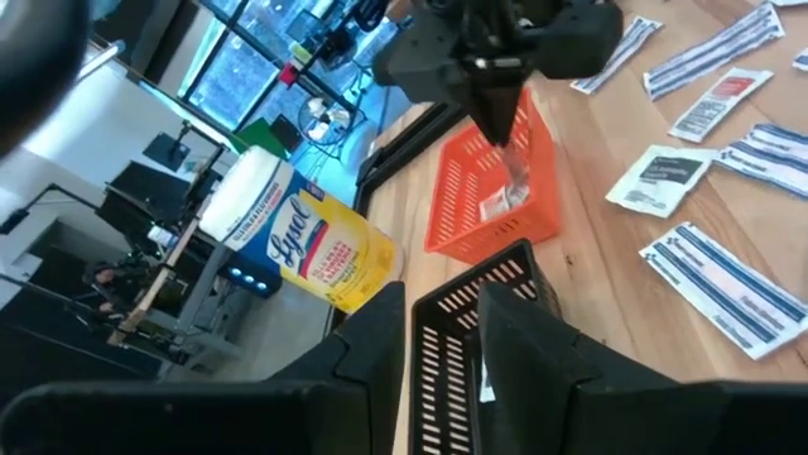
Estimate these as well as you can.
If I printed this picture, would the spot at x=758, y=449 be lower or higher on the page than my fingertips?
lower
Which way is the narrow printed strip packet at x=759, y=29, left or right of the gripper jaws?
right
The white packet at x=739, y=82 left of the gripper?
no
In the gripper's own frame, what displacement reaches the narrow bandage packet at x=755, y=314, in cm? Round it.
right: 17 centimetres, down: 5 centimetres and forward: 8 centimetres
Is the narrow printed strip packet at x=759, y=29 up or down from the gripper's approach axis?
up
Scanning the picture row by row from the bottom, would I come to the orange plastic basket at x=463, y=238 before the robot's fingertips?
no
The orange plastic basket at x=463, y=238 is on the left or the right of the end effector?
right
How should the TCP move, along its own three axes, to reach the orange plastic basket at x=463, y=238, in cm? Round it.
right: 4 centimetres, down: 7 centimetres and forward: 22 centimetres
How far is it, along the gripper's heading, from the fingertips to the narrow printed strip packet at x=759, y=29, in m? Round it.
0.23 metres
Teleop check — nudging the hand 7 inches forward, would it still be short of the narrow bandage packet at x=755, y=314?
no
